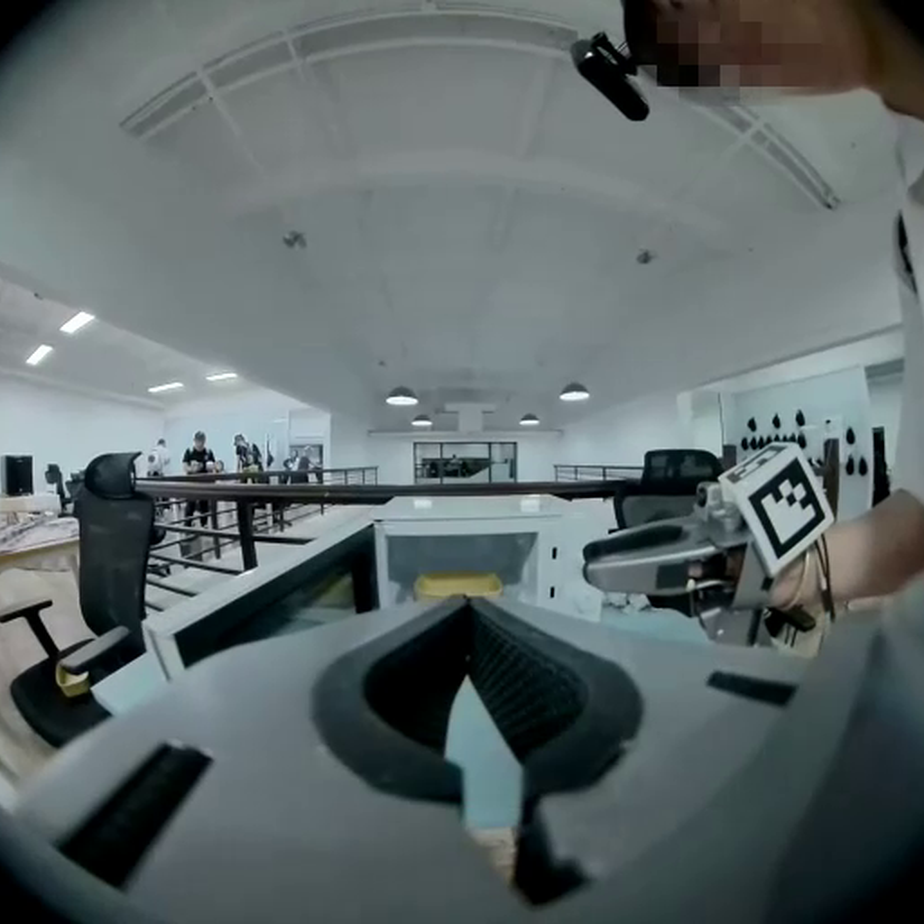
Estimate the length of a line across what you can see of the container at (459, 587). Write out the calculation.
Actual size ≈ 18.5 cm
Edges: (415, 586), (502, 586)
Apparent size = 502 - 415 = 87 px
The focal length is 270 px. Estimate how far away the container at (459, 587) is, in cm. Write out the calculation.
Distance from the camera = focal length * actual size / apparent size = 270 * 18.5 / 87 = 57.4 cm
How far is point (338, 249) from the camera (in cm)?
228.3
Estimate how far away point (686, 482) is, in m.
0.87
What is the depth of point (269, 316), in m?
2.40
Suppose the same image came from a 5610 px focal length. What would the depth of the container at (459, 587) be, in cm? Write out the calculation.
Distance from the camera = focal length * actual size / apparent size = 5610 * 18.5 / 87 = 1192.9 cm
